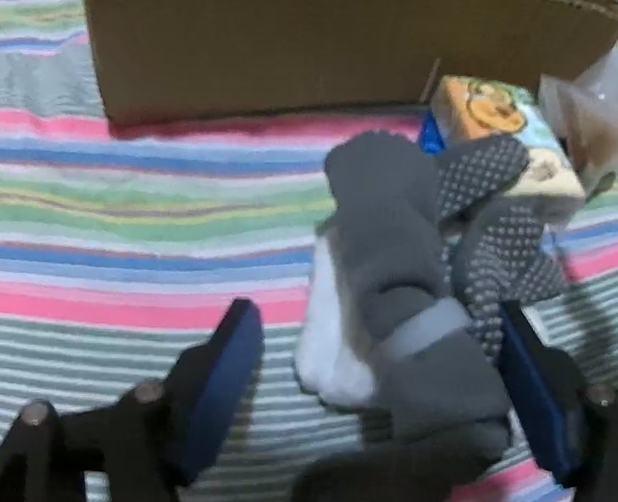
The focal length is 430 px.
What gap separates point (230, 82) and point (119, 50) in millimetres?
47

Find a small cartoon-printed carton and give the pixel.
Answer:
(513, 130)

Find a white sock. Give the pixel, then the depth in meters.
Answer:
[328,343], 0.127 meters

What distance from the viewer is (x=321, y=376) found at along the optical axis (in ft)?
0.41

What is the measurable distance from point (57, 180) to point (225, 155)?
0.07m

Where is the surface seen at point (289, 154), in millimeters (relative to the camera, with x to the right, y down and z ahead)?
(-9, -40, 175)

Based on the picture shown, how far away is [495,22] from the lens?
0.14 metres

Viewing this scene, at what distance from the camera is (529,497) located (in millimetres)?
141

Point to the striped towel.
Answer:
(29, 197)

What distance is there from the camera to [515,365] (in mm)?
92

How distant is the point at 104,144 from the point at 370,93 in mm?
119

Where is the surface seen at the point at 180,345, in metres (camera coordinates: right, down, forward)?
(-0.044, 0.032, 0.137)

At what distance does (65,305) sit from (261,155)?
99mm

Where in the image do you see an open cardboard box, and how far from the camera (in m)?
[307,46], 0.147 m

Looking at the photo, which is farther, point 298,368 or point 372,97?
point 372,97

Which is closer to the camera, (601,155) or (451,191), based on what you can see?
(451,191)

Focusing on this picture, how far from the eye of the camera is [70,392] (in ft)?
0.41

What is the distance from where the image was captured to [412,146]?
115 mm

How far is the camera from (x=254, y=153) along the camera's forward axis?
0.567 feet

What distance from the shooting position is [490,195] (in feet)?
0.42

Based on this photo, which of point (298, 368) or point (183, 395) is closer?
point (183, 395)
